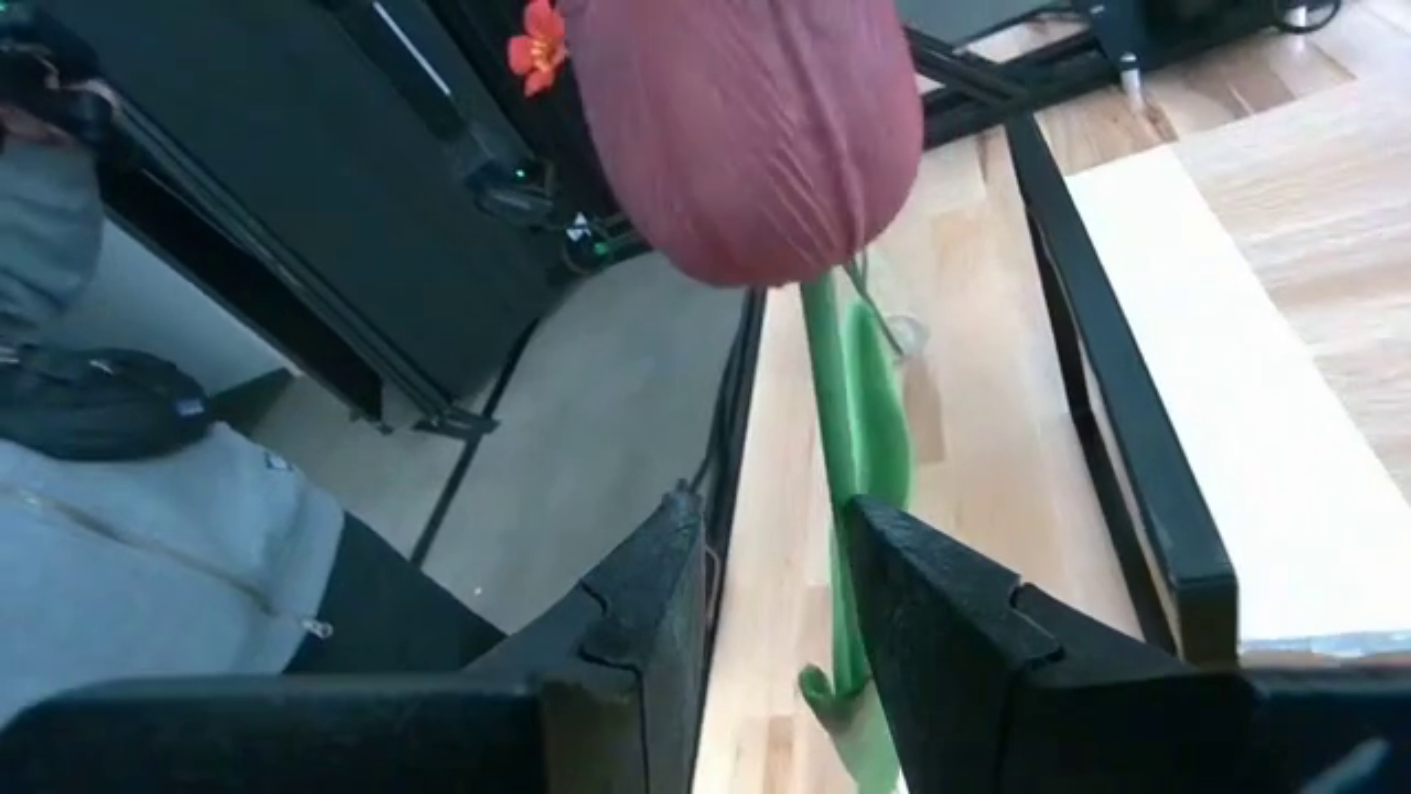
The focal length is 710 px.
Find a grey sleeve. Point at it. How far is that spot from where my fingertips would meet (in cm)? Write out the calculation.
Where the fingertips would meet: at (788, 517), depth ≈ 10.9 cm
Grey sleeve: at (51, 201), depth ≈ 62.4 cm
Forward = object depth − fingertip depth = 62.4 − 10.9 = 51.5 cm
Right of the fingertips ≈ -60.4 cm
Down from the fingertips ≈ -19.1 cm
Distance = √(forward² + right² + down²) = √(51.5² + (-60.4)² + (-19.1)²) = 81.6 cm
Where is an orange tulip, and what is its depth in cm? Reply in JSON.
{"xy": [536, 47], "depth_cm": 28.2}
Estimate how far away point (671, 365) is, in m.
2.04
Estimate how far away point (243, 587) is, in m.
0.58
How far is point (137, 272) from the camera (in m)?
2.75
